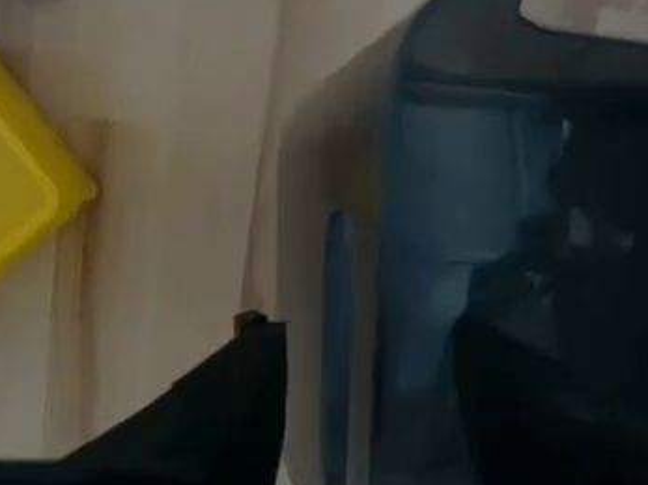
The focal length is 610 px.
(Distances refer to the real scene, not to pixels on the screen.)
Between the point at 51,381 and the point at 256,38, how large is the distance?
20.0 centimetres

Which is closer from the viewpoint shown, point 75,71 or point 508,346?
point 508,346

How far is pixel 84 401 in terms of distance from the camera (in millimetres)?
308

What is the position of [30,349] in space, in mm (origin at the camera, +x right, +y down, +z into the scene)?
(-149, 55, 306)

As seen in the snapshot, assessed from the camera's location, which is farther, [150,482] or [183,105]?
[183,105]

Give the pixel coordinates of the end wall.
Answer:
(352,278)

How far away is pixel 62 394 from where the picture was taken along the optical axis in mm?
308

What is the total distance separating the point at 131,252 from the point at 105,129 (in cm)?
6.1

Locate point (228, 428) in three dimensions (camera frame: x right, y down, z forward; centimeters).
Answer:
(-1.0, 2.0, 6.5)

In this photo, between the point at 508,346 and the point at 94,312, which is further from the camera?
the point at 94,312

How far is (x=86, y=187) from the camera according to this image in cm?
27.1

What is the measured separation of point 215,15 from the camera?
0.928ft

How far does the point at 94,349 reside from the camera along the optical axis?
305 mm

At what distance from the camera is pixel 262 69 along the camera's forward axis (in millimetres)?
285

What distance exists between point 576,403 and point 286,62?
9.45 inches

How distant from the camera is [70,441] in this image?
0.311 m

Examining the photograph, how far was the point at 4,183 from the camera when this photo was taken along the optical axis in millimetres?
292

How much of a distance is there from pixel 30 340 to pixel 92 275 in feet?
0.158
